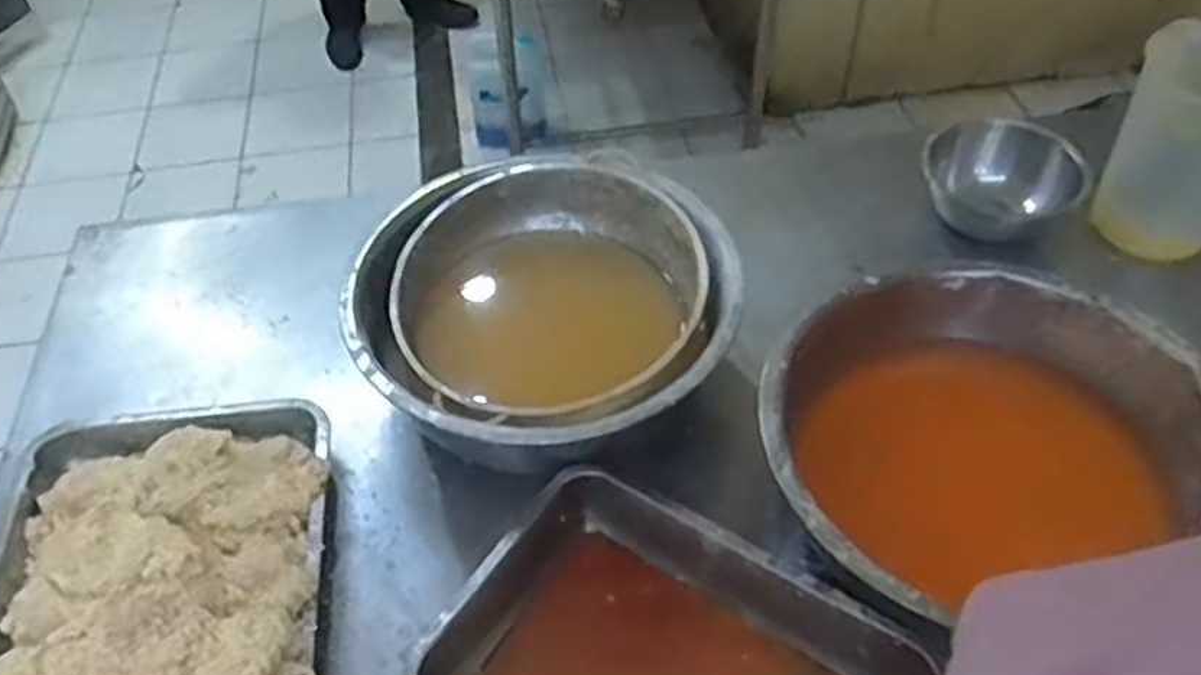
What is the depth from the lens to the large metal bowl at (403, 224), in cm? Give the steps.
Opposite edges: (340, 308), (742, 308)
Actual span across the line of sight ≈ 40.8 cm
Apparent span = 742 - 340 = 402 px
Focal length ≈ 980 px
Distance from the camera = focal length * actual span / apparent span = 980 * 40.8 / 402 = 99.5 cm
